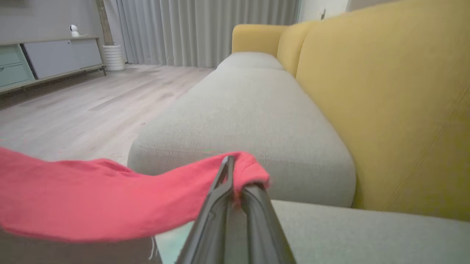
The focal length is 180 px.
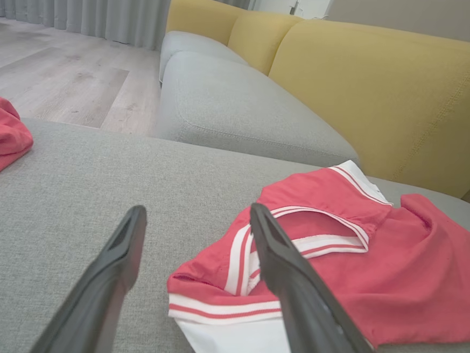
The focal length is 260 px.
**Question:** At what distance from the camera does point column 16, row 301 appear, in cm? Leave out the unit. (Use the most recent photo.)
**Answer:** 14.7

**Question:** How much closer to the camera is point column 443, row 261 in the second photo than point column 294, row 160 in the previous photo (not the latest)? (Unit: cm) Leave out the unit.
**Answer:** 10.0

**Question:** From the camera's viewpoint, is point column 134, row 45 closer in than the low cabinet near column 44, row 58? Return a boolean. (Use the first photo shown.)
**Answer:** false

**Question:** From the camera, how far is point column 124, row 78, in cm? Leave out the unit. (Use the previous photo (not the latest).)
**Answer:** 242.2

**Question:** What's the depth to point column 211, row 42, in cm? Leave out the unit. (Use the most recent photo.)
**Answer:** 219.9

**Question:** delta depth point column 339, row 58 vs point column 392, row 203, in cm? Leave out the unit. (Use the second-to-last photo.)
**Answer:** 25.4

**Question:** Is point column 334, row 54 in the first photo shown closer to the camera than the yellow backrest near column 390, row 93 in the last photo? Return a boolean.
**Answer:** true

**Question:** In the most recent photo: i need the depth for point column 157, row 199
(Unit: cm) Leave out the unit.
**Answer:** 27.3

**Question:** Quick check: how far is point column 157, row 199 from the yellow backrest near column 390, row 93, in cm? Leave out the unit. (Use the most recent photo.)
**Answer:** 80.1

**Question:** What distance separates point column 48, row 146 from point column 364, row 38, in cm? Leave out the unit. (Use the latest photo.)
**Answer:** 105.7

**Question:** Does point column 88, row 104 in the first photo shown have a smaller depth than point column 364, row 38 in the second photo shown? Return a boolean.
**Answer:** false

